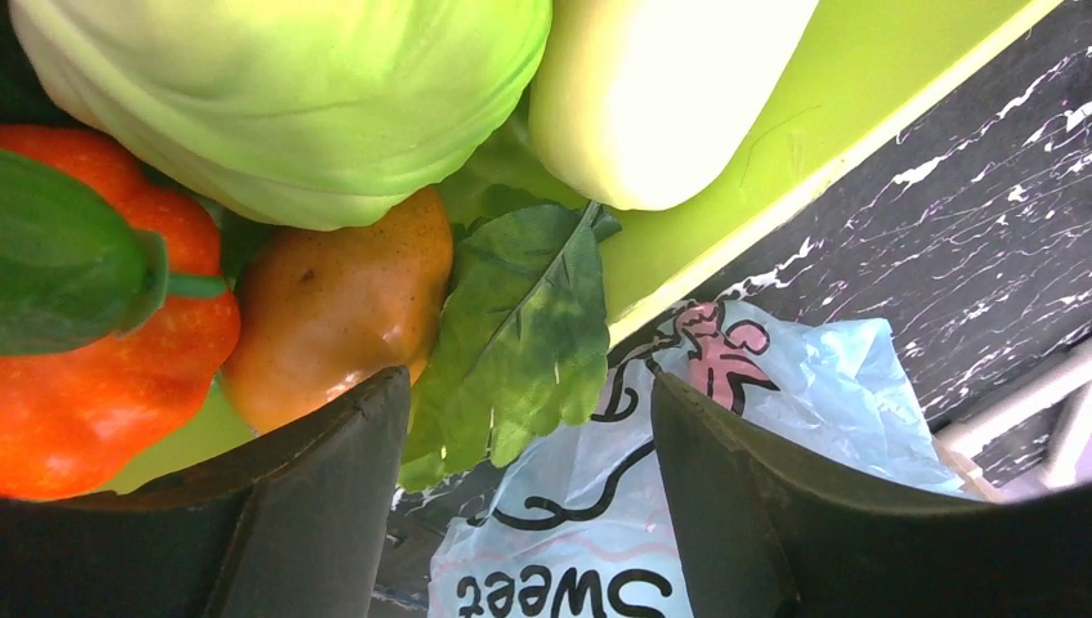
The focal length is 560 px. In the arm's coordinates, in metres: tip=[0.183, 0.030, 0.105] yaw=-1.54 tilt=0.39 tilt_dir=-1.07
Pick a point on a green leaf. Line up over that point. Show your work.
Green leaf: pixel (528, 335)
Spot straight below the gripper: (516, 359)
Gap right in the picture ≈ 0.006 m
Gap up in the picture ≈ 0.002 m
Picture right, in the arm's axes = (cos(yaw), sin(yaw)) = (cos(-1.54), sin(-1.54)) = (0.031, -1.000)
Picture up, in the arm's axes = (-sin(yaw), cos(yaw)) = (1.000, 0.031)
Move = gap right * picture right + gap up * picture up = 0.006 * (0.031, -1.000) + 0.002 * (1.000, 0.031) = (0.002, -0.006) m
Target = tip + move = (0.183, 0.030) + (0.002, -0.006) = (0.185, 0.024) m
Distance to move = sqrt(0.002^2 + (-0.006)^2) = 0.006 m
Lined up already (within 0.02 m)? 0.006 < 0.02, so yes
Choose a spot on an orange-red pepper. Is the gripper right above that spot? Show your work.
Orange-red pepper: pixel (103, 362)
Spot straight below the gripper: (516, 359)
Gap right in the picture ≈ -0.088 m
Gap up in the picture ≈ 0.031 m
Picture right, in the arm's axes = (cos(yaw), sin(yaw)) = (cos(-1.54), sin(-1.54)) = (0.031, -1.000)
Picture up, in the arm's axes = (-sin(yaw), cos(yaw)) = (1.000, 0.031)
Move = gap right * picture right + gap up * picture up = -0.088 * (0.031, -1.000) + 0.031 * (1.000, 0.031) = (0.028, 0.089) m
Target = tip + move = (0.183, 0.030) + (0.028, 0.089) = (0.211, 0.119) m
Distance to move = sqrt(0.028^2 + 0.089^2) = 0.093 m
Lined up (within 0.02 m)? 0.093 >= 0.02, so no
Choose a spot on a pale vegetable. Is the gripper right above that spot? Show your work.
Pale vegetable: pixel (657, 90)
Spot straight below the gripper: (516, 359)
Gap right in the picture ≈ 0.041 m
Gap up in the picture ≈ 0.065 m
Picture right, in the arm's axes = (cos(yaw), sin(yaw)) = (cos(-1.54), sin(-1.54)) = (0.031, -1.000)
Picture up, in the arm's axes = (-sin(yaw), cos(yaw)) = (1.000, 0.031)
Move = gap right * picture right + gap up * picture up = 0.041 * (0.031, -1.000) + 0.065 * (1.000, 0.031) = (0.066, -0.039) m
Target = tip + move = (0.183, 0.030) + (0.066, -0.039) = (0.249, -0.009) m
Distance to move = sqrt(0.066^2 + (-0.039)^2) = 0.077 m
Lined up (within 0.02 m)? 0.077 >= 0.02, so no
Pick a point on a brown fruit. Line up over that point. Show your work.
Brown fruit: pixel (335, 323)
Spot straight below the gripper: (516, 359)
Gap right in the picture ≈ -0.045 m
Gap up in the picture ≈ 0.013 m
Picture right, in the arm's axes = (cos(yaw), sin(yaw)) = (cos(-1.54), sin(-1.54)) = (0.031, -1.000)
Picture up, in the arm's axes = (-sin(yaw), cos(yaw)) = (1.000, 0.031)
Move = gap right * picture right + gap up * picture up = -0.045 * (0.031, -1.000) + 0.013 * (1.000, 0.031) = (0.012, 0.045) m
Target = tip + move = (0.183, 0.030) + (0.012, 0.045) = (0.195, 0.075) m
Distance to move = sqrt(0.012^2 + 0.045^2) = 0.047 m
Lined up already (within 0.02 m)? 0.047 >= 0.02, so no
